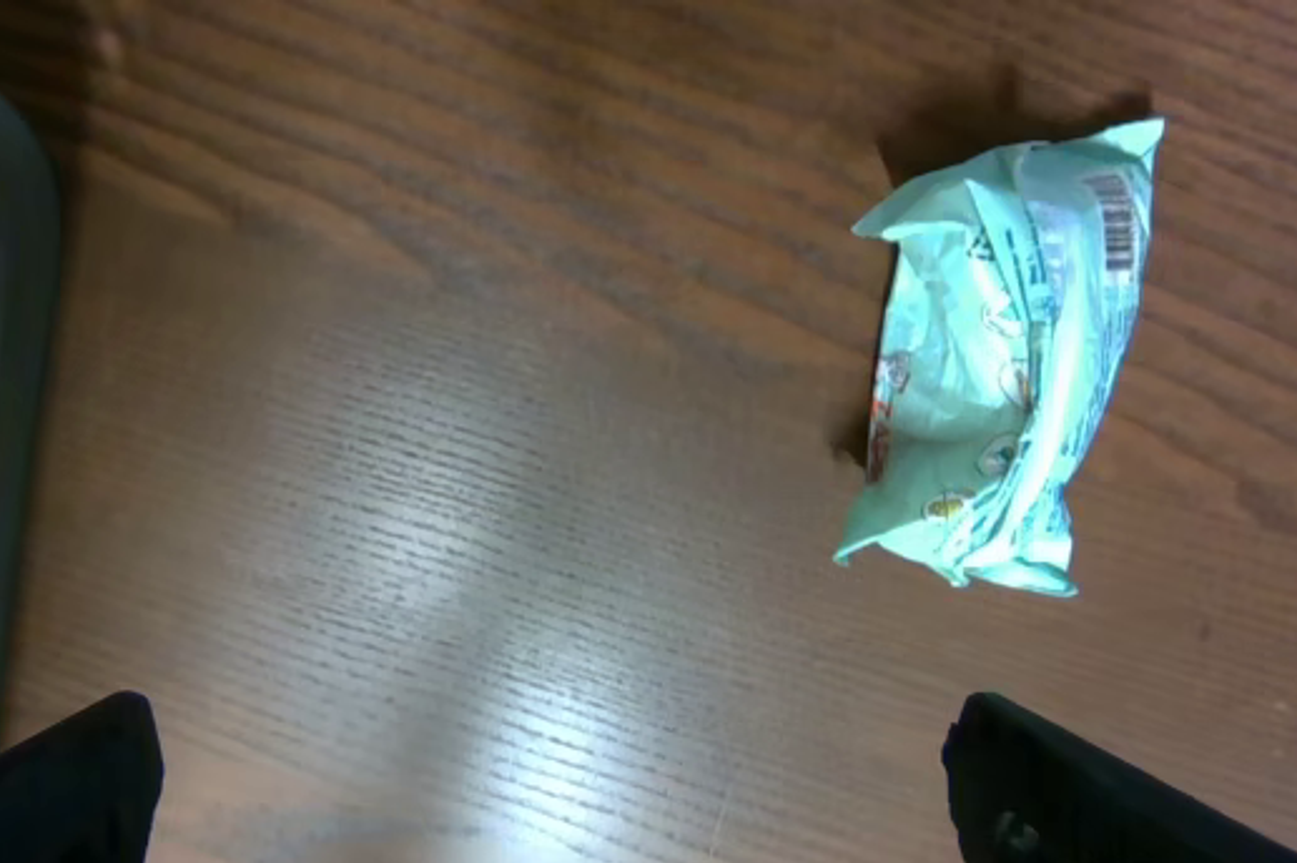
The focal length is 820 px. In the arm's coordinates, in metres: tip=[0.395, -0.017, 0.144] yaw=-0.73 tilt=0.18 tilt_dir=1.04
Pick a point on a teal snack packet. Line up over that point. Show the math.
Teal snack packet: at (1019, 227)
Spot straight below the gripper: (564, 425)
Gap right in the image ≈ 0.103 m
Gap up in the image ≈ 0.059 m
Image right, in the arm's axes = (cos(yaw), sin(yaw)) = (cos(-0.73), sin(-0.73)) = (0.745, -0.667)
Image up, in the arm's axes = (-sin(yaw), cos(yaw)) = (0.667, 0.745)
Move = gap right × image right + gap up × image up = 0.103 × (0.745, -0.667) + 0.059 × (0.667, 0.745) = (0.116, -0.025) m
Goal = tip + move = (0.395, -0.017) + (0.116, -0.025) = (0.511, -0.042) m
Length of the move = √(0.116² + (-0.025)²) = 0.119 m
Lined up before the move (within 0.02 m)? 0.119 ≥ 0.02, so no
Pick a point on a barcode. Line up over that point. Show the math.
Barcode: at (1107, 186)
Spot straight below the gripper: (564, 425)
Gap right in the image ≈ 0.128 m
Gap up in the image ≈ 0.068 m
Image right, in the arm's axes = (cos(yaw), sin(yaw)) = (cos(-0.73), sin(-0.73)) = (0.745, -0.667)
Image up, in the arm's axes = (-sin(yaw), cos(yaw)) = (0.667, 0.745)
Move = gap right × image right + gap up × image up = 0.128 × (0.745, -0.667) + 0.068 × (0.667, 0.745) = (0.141, -0.035) m
Goal = tip + move = (0.395, -0.017) + (0.141, -0.035) = (0.536, -0.052) m
Length of the move = √(0.141² + (-0.035)²) = 0.145 m
Lined up before the move (within 0.02 m)? 0.145 ≥ 0.02, so no
